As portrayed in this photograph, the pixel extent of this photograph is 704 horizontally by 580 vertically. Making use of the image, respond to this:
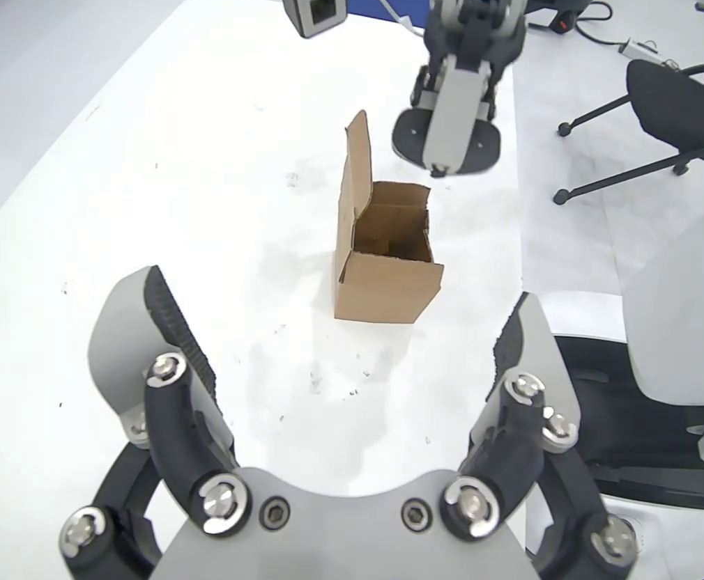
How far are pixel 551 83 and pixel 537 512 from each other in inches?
78.35

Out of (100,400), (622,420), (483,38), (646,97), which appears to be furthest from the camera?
(646,97)

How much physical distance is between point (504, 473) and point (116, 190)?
0.456m

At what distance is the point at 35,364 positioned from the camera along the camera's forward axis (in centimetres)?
28.1

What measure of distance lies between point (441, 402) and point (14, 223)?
1.601 ft

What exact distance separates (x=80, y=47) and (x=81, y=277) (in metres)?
2.071

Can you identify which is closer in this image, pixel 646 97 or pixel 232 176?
pixel 232 176

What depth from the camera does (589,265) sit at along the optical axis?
4.072 feet

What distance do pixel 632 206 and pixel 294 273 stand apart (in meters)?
1.659

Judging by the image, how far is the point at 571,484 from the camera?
7.0 cm

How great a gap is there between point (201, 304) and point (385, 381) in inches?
7.50

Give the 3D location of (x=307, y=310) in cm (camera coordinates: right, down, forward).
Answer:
(-4.4, 2.1, 33.1)

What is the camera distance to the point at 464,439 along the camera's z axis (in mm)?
294

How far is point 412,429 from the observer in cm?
29.4

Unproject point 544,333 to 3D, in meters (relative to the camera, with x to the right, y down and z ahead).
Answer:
(0.058, 0.013, 0.101)

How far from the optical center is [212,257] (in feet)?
1.133

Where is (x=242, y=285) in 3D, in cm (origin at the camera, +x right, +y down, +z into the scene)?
(-11.0, -0.4, 33.5)

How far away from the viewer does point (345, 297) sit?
28.9 centimetres

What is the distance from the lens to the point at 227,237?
357mm

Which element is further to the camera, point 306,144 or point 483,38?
point 306,144

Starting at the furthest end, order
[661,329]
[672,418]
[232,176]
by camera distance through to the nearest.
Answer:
[672,418] > [232,176] > [661,329]

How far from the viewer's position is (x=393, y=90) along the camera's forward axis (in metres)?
0.493
